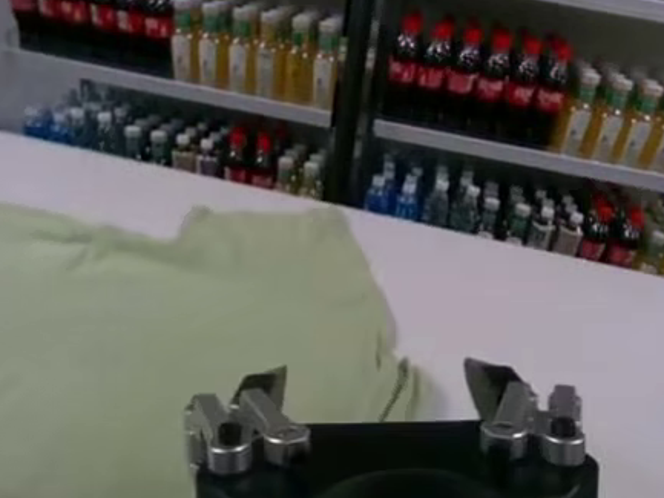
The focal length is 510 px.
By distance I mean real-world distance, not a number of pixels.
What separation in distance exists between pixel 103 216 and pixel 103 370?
0.223 metres

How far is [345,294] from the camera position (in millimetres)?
438

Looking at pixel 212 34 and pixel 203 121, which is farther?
pixel 203 121

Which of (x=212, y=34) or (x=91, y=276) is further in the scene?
(x=212, y=34)

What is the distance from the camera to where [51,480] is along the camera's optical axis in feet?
0.870

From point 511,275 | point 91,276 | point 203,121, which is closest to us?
point 91,276

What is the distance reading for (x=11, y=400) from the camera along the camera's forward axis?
307mm

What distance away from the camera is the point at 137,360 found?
0.346m

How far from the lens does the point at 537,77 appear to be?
1.164m

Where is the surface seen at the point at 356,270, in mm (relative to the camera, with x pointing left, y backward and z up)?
(-24, -476, -20)

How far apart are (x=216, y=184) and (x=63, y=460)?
0.382 m

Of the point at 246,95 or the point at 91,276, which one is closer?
the point at 91,276

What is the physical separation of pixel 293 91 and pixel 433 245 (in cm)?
87.0

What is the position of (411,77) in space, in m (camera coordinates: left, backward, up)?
(-0.191, -1.210, 0.406)

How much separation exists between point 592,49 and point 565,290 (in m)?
1.164

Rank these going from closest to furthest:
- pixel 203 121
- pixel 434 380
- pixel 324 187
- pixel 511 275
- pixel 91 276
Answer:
pixel 434 380 < pixel 91 276 < pixel 511 275 < pixel 324 187 < pixel 203 121

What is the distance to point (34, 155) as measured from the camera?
617 millimetres

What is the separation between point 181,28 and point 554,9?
38.00 inches

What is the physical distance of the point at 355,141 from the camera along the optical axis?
1195mm

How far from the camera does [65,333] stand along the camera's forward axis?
36.3cm

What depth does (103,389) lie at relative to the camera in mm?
322

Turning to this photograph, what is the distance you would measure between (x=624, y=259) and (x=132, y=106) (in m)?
1.448

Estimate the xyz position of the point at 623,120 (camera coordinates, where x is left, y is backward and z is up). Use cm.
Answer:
(-67.8, -114.1, 29.9)
